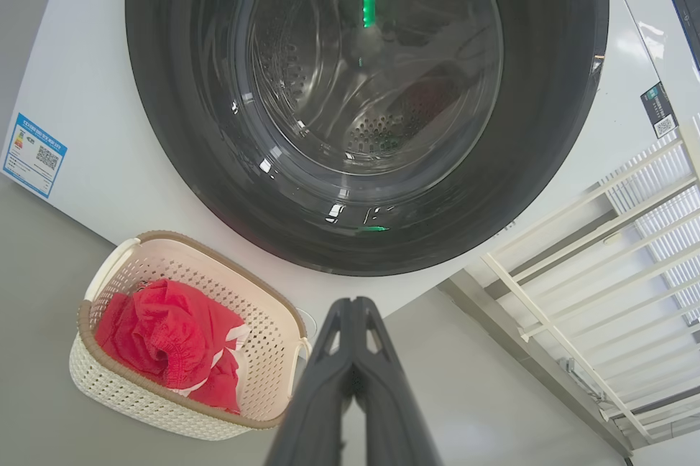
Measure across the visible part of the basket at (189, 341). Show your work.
Physical size ≈ 23.9 cm
Edge pixels: (152, 424), (227, 258)
Size in pixels = sqrt((227 - 152)^2 + (424 - 258)^2) = 182 px
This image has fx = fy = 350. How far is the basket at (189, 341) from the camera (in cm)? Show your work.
Depth = focal length * physical size / size in pixels = 350 * 23.9 / 182 = 46.0 cm
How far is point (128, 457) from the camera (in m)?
0.404
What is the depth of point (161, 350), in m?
0.394
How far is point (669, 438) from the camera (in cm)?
205.8
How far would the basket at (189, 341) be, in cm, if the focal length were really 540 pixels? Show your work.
Depth = focal length * physical size / size in pixels = 540 * 23.9 / 182 = 70.9 cm
